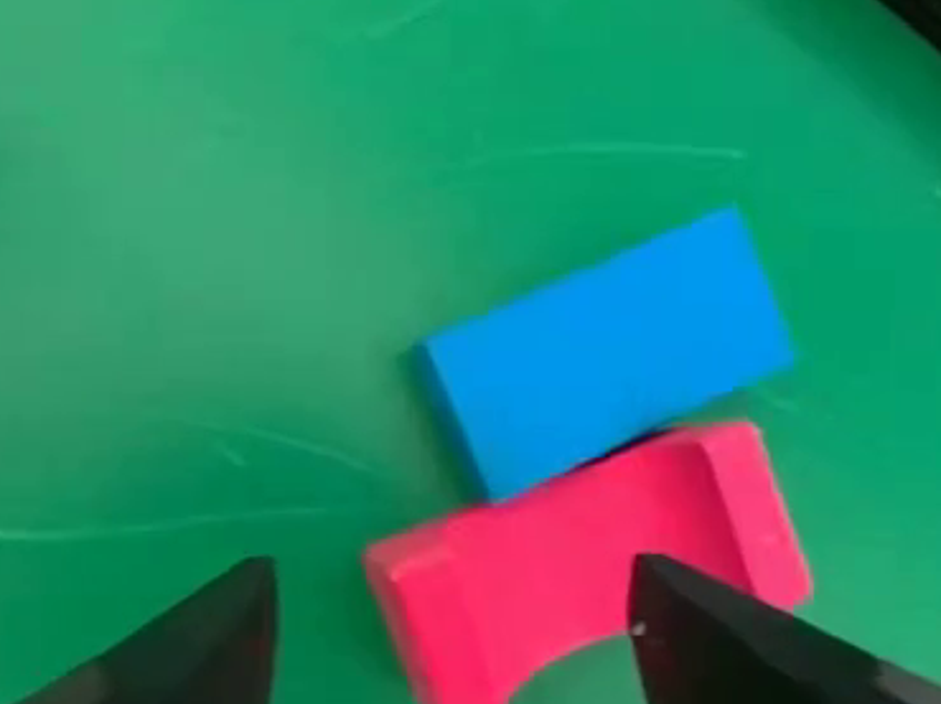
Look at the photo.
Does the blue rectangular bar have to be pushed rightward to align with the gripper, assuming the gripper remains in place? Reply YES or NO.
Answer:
NO.
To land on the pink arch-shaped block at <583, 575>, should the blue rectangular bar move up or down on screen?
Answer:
Down.
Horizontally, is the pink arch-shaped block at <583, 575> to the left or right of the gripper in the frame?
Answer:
Right.
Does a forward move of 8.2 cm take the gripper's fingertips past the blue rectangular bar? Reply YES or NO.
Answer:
YES.
